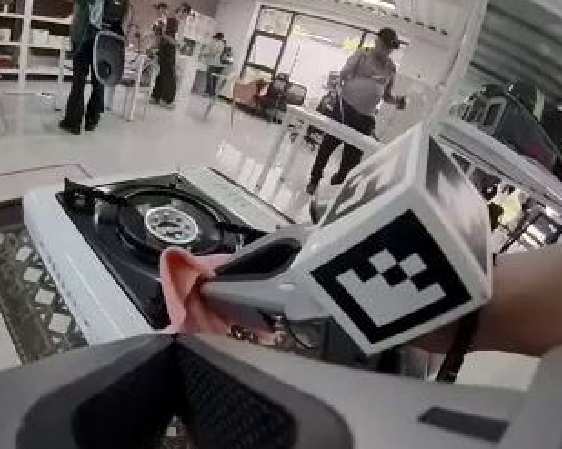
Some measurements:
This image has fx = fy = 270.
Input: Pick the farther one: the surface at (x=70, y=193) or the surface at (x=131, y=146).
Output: The surface at (x=131, y=146)
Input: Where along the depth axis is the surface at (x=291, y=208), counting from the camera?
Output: 2.5 meters
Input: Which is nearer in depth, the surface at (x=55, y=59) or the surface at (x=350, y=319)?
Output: The surface at (x=350, y=319)
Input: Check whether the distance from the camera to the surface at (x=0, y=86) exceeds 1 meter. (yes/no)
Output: Yes
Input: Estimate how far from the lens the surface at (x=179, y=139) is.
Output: 2.7 meters
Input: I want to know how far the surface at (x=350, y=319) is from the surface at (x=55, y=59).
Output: 5.1 meters
